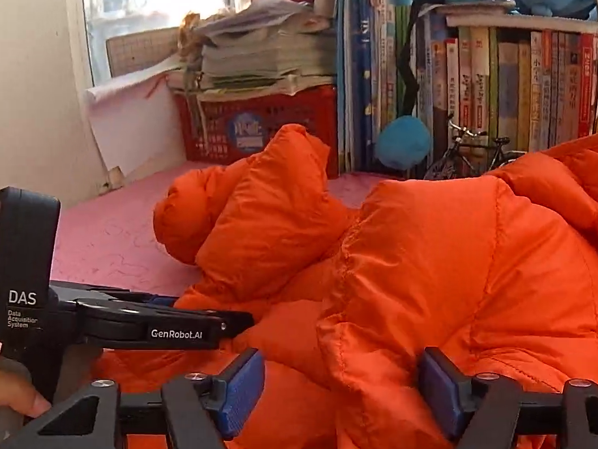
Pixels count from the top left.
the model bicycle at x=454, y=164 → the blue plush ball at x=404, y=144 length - 69 millimetres
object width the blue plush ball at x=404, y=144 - 75 millimetres
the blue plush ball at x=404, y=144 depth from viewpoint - 531 millimetres
